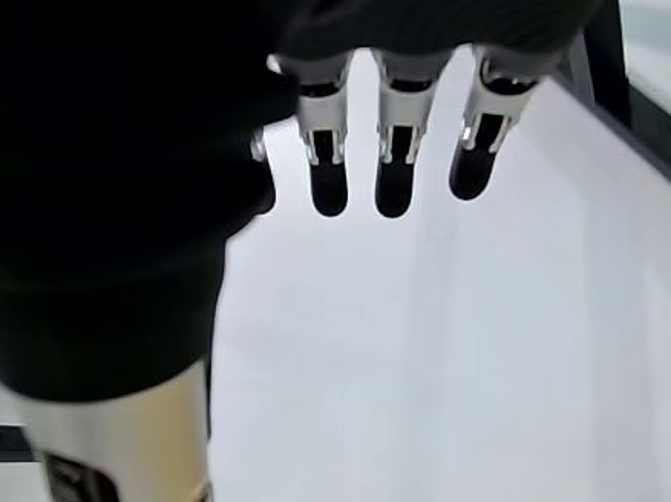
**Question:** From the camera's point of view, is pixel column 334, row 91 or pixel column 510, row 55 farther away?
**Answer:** pixel column 334, row 91

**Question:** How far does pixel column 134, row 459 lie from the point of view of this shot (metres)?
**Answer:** 0.061

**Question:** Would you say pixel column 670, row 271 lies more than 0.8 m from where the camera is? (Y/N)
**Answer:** N.

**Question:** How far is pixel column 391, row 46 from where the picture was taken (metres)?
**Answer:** 0.062

